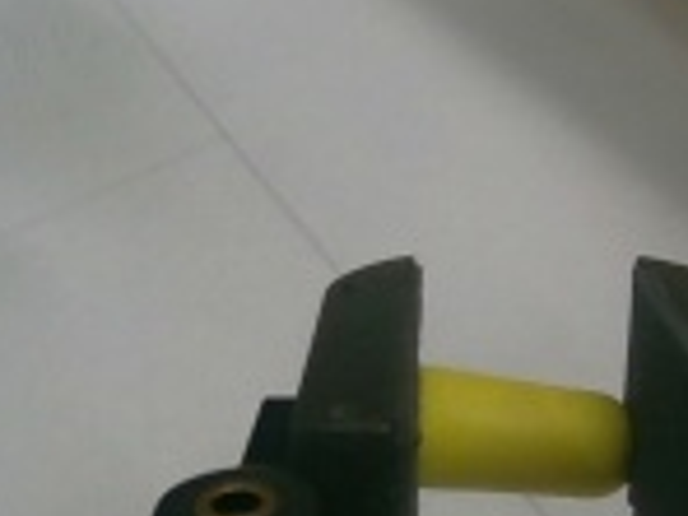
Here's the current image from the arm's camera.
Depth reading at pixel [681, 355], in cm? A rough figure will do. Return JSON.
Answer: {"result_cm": 8}
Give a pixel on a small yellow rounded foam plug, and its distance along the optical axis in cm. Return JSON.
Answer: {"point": [518, 434], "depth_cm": 9}
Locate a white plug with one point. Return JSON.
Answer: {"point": null}
